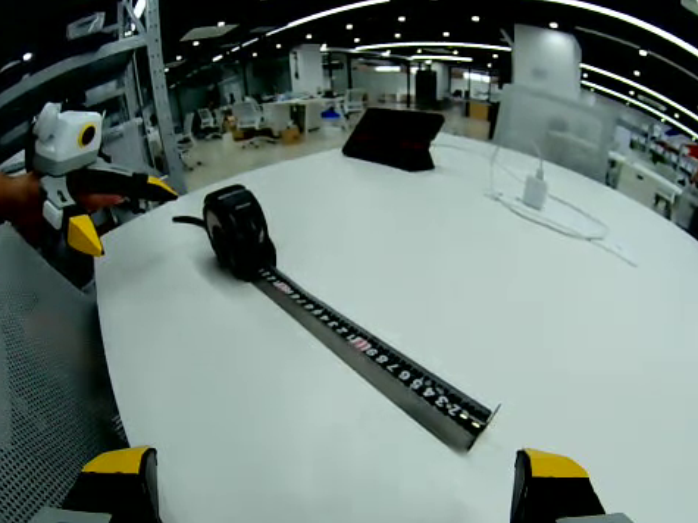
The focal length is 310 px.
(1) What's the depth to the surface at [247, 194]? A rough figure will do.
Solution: approximately 29 centimetres
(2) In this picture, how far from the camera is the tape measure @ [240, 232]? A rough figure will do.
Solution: approximately 28 centimetres
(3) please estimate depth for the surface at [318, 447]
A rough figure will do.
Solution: approximately 15 centimetres
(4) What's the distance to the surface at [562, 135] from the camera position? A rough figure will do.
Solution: approximately 88 centimetres
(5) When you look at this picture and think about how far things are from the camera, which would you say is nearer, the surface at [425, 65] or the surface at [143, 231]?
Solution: the surface at [143, 231]
